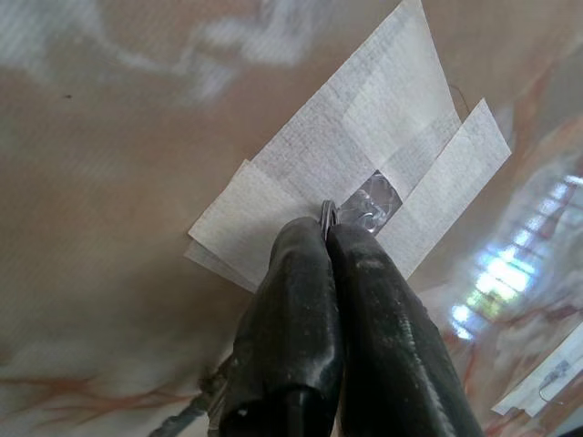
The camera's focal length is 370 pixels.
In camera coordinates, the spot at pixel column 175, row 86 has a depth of 8 cm.
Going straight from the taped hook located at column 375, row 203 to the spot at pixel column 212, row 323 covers 7 cm.
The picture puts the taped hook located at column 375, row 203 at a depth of 13 cm.
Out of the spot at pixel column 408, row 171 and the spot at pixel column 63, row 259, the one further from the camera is the spot at pixel column 408, row 171.
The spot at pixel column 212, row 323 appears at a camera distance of 12 cm.
